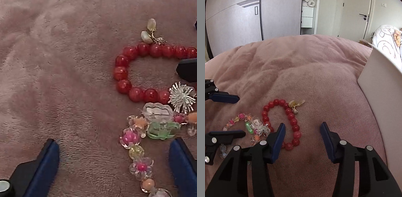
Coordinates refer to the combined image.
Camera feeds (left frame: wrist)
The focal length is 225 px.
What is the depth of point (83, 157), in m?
0.110
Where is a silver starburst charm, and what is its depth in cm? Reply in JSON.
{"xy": [182, 94], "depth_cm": 13.6}
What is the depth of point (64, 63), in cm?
15.5
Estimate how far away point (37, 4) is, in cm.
20.3
